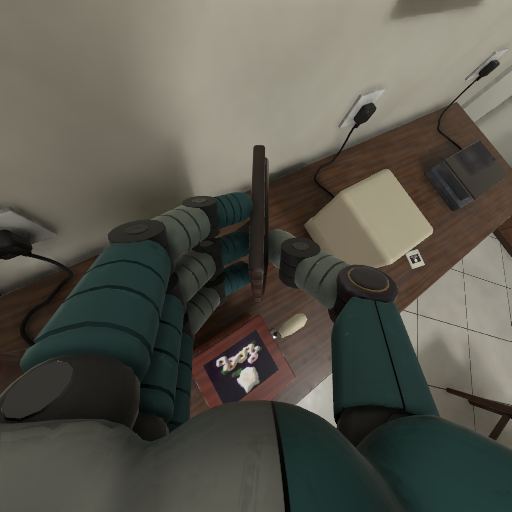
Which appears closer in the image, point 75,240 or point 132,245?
point 132,245

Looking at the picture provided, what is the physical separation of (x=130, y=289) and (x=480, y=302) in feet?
8.016

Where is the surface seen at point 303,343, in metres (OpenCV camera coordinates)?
(0.109, 0.202, 0.479)

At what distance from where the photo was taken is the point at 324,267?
14.3cm

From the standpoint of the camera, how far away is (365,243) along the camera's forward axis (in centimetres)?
40.9

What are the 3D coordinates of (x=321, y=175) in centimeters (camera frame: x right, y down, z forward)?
(19.5, -24.0, 61.9)

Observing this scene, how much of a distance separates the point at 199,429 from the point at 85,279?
2.79 inches

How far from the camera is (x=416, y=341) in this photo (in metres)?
1.442

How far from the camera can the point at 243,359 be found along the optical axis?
1.117ft

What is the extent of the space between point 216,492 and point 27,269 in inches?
21.50

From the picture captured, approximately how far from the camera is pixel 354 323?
10.4 centimetres

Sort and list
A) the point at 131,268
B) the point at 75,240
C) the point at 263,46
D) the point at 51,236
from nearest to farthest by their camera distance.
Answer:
the point at 131,268 → the point at 263,46 → the point at 51,236 → the point at 75,240

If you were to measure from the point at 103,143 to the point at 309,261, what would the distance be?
0.923 feet

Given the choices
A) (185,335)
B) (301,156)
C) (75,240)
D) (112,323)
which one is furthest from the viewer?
(301,156)

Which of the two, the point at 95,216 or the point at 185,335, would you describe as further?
the point at 95,216

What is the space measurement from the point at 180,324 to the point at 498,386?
2.415 metres

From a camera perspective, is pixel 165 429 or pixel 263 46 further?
pixel 263 46

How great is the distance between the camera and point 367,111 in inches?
18.93

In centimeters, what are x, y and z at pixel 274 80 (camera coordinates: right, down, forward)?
(2.7, -25.5, 30.2)

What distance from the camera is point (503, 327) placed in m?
1.636

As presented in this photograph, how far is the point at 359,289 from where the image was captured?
0.397 ft

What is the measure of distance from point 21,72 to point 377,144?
83.9 cm

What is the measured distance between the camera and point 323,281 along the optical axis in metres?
0.139
